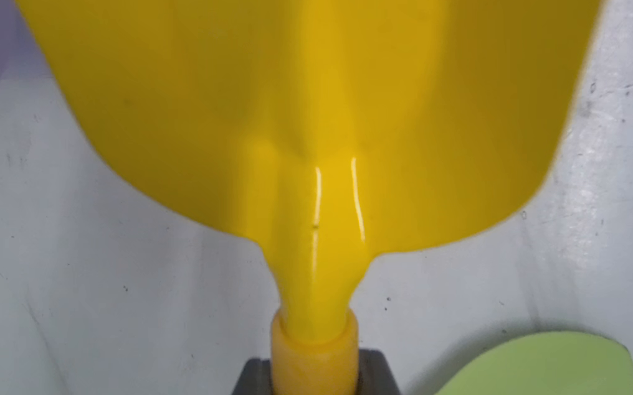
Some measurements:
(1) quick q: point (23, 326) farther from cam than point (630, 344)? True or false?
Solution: true
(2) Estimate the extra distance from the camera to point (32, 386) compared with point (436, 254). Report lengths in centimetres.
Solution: 4.2
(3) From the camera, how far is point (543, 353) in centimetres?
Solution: 18.3
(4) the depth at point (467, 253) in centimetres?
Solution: 18.2
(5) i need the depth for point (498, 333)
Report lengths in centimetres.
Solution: 18.7
